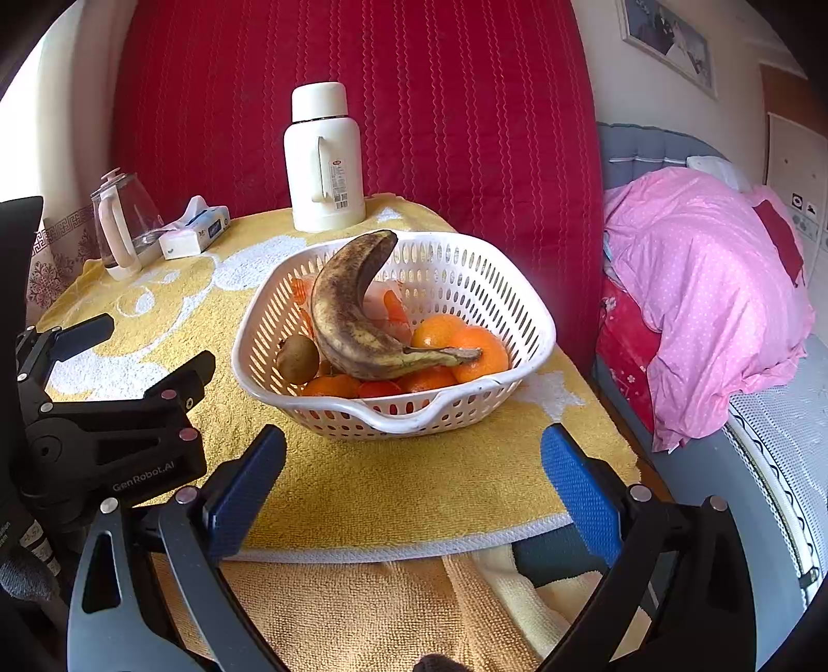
Comparing the white basket at x=455, y=274 with the kiwi at x=297, y=360, the object at greater depth is the white basket.
A straight line from the white basket at x=455, y=274 to the kiwi at x=297, y=360 would be fourteen centimetres long.
